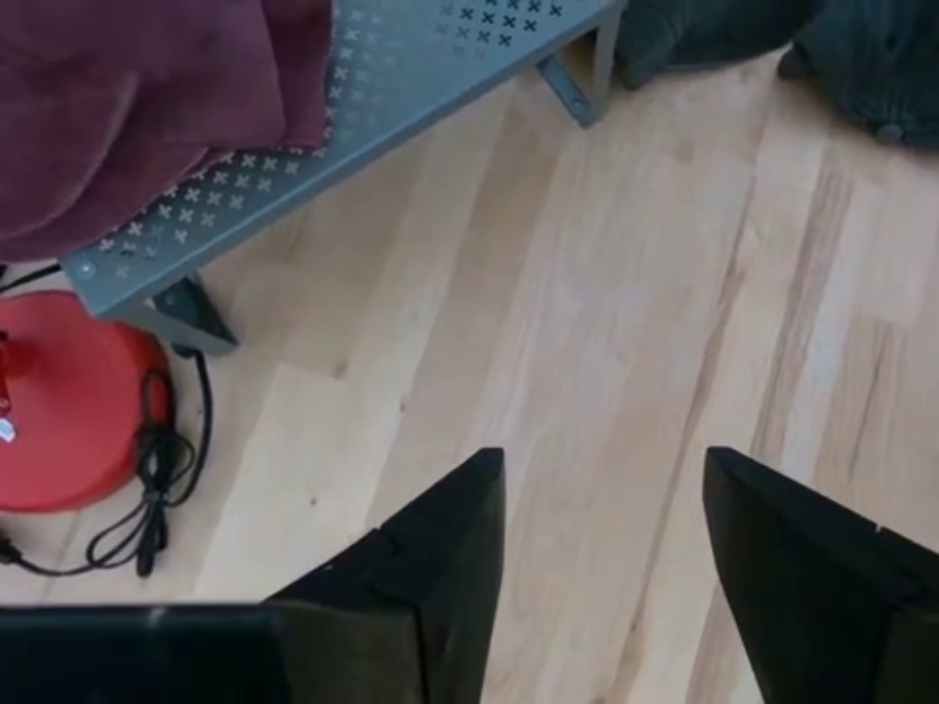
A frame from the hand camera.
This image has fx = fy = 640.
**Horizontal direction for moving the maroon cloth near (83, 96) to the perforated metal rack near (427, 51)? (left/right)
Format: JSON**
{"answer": "right"}

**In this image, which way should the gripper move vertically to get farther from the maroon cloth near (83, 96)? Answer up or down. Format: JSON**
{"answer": "down"}

